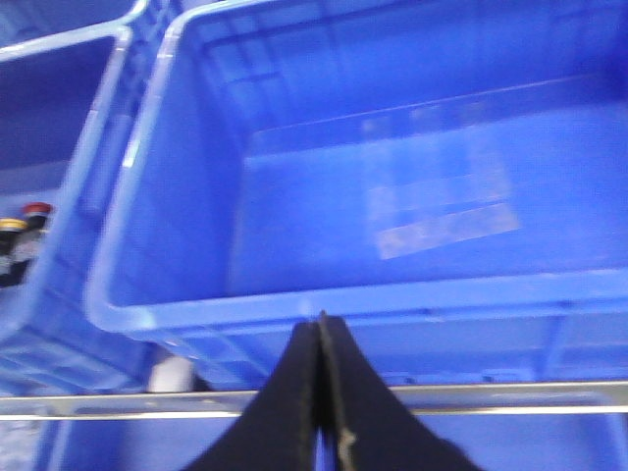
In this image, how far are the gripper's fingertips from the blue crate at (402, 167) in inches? It's 15.5 inches.
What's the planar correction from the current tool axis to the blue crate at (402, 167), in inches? Move 3.6 inches right and 1.8 inches down.
